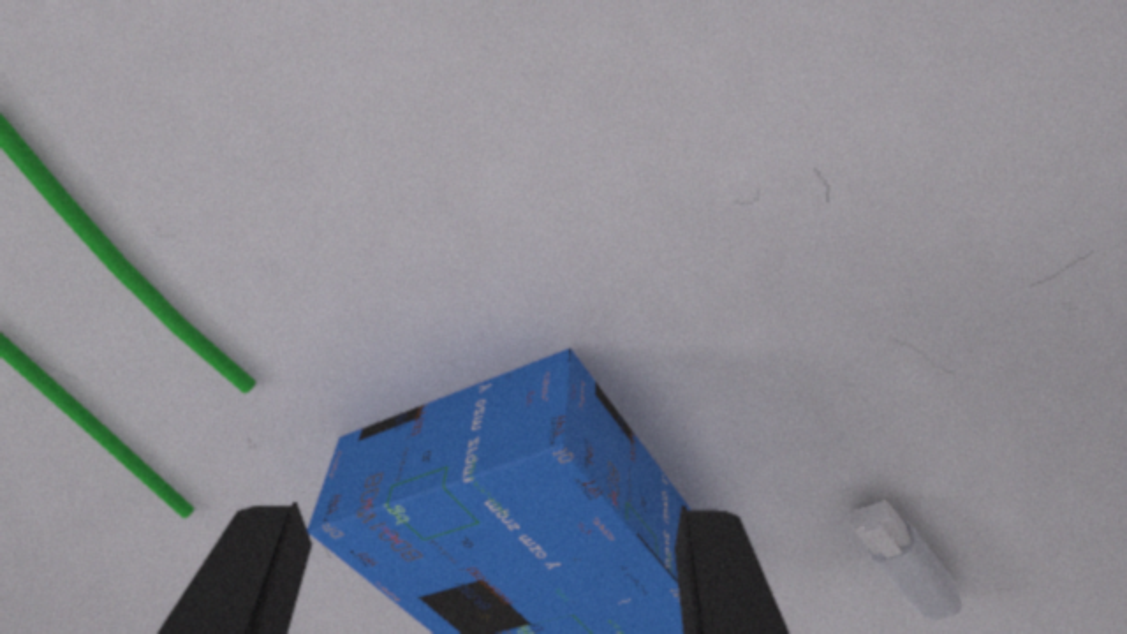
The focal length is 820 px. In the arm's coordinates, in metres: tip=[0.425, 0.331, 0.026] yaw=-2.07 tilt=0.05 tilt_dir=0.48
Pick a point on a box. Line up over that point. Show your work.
Box: at (509, 509)
Spot straight below the gripper: (545, 154)
Error right in the picture: about -0.007 m
Error up in the picture: about -0.080 m
Picture right, in the arm's axes = (cos(yaw), sin(yaw)) = (cos(-2.07), sin(-2.07)) = (-0.479, -0.878)
Picture up, in the arm's axes = (-sin(yaw), cos(yaw)) = (0.878, -0.479)
Move = error right * picture right + error up * picture up = -0.007 * (-0.479, -0.878) + (-0.080) * (0.878, -0.479) = (-0.067, 0.044) m
Target = tip + move = (0.425, 0.331) + (-0.067, 0.044) = (0.358, 0.375) m
Distance to move = sqrt((-0.067)^2 + 0.044^2) = 0.080 m
Lined up before the move (within 0.02 m)? 0.080 >= 0.02, so no
